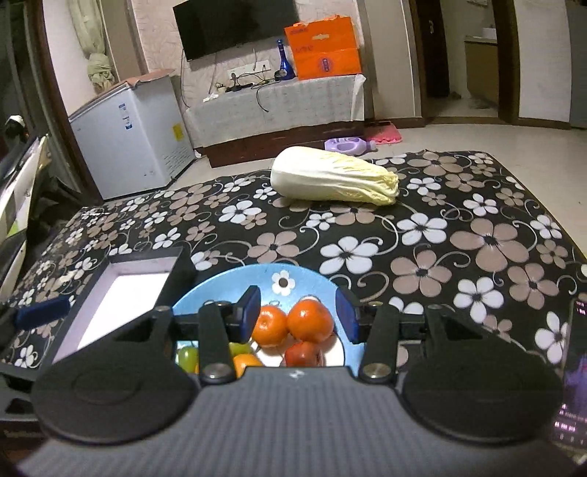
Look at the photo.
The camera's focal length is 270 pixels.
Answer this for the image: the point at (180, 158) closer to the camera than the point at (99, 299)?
no
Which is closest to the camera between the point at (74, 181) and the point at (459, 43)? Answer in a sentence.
That's the point at (74, 181).
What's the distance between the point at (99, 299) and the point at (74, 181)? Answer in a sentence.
I'd say 7.8 ft.
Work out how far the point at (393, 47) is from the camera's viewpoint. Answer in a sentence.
I'd say 5.3 ft.
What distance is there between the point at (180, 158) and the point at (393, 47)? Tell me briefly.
Just about 6.3 ft.
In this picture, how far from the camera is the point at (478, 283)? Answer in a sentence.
The point at (478, 283) sits about 0.8 ft away.
